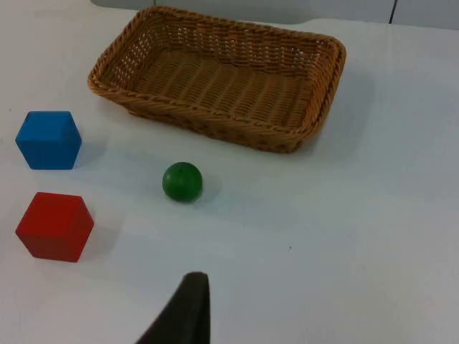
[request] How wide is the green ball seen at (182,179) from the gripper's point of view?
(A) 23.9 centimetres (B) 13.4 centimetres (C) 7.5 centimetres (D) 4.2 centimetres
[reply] (D) 4.2 centimetres
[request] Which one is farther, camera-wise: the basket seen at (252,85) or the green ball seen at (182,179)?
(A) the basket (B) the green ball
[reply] (A) the basket
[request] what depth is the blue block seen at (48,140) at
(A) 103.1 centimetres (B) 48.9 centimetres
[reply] (B) 48.9 centimetres
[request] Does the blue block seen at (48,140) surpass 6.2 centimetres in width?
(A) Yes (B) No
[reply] (A) Yes
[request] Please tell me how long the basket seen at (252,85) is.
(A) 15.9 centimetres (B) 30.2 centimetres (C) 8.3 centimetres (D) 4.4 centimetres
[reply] (B) 30.2 centimetres
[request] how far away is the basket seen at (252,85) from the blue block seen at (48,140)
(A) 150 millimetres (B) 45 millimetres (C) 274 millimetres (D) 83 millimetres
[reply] (C) 274 millimetres
